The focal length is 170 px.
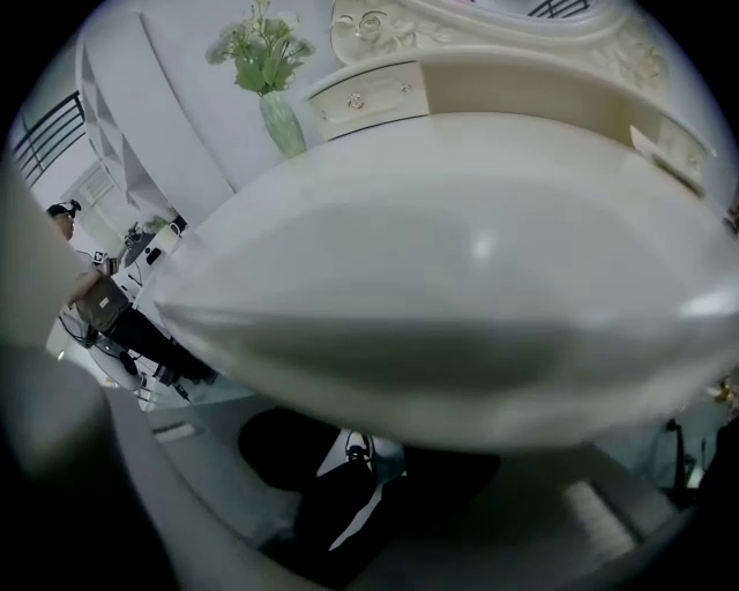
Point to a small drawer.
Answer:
[366, 102]

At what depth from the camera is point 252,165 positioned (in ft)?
1.53

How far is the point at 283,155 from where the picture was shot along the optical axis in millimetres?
264
